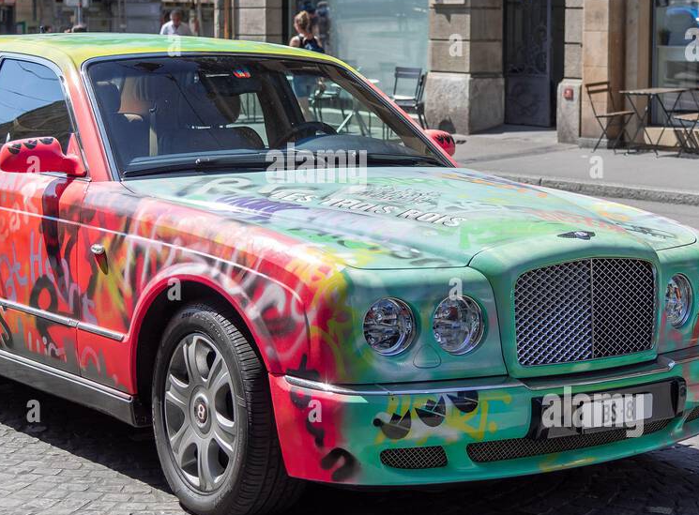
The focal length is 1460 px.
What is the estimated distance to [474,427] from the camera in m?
4.46

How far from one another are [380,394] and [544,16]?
19.1m

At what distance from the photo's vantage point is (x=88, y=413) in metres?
6.49

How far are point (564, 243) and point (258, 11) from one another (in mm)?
22325

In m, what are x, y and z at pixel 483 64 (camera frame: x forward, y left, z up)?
(22.58, -2.08, 2.99)

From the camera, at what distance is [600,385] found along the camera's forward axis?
15.4 feet

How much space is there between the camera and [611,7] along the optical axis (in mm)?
19974

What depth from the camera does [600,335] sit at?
478 cm

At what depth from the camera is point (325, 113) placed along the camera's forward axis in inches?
250

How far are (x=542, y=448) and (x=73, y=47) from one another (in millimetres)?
2703

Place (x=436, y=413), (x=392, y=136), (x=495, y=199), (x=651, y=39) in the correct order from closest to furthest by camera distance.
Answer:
1. (x=436, y=413)
2. (x=495, y=199)
3. (x=392, y=136)
4. (x=651, y=39)

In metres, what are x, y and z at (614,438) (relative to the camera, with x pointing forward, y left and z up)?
(4.82, -0.87, -0.59)

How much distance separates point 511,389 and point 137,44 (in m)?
2.54

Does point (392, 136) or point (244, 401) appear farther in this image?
point (392, 136)

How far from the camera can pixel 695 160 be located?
18638 millimetres

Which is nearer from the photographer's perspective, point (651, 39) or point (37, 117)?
point (37, 117)

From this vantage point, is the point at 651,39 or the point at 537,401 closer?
the point at 537,401

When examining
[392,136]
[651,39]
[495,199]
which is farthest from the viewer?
[651,39]

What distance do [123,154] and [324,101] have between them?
45.3 inches

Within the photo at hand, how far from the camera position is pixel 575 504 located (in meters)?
5.18

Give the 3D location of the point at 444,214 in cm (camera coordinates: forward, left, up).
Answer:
(500, -32, 15)

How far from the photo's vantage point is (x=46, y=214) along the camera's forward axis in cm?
564

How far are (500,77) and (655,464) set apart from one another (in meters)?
17.6
